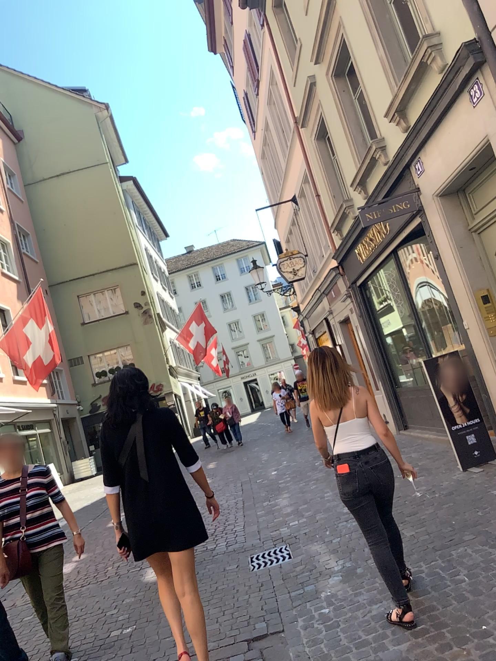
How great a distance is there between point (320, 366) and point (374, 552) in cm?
107

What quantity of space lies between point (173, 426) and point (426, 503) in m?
2.84

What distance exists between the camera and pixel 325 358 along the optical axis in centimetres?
323

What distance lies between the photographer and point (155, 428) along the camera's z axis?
117 inches

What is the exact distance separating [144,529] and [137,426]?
530 millimetres

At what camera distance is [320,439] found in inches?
129

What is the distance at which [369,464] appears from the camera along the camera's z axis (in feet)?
10.1

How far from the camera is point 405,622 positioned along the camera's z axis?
2885mm

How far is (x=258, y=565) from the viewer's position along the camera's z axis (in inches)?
178

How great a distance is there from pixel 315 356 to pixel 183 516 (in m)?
1.15

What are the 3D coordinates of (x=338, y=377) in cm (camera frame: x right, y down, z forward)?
(52, 28, 320)

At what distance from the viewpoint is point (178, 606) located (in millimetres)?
3010

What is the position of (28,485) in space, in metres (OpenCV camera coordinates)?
(-1.49, 1.06, 3.74)

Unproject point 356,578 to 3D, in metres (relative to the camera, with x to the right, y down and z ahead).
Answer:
(0.73, 1.70, 3.76)

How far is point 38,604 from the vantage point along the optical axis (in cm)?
374

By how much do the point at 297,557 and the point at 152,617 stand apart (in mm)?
1200

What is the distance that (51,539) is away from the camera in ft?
12.1
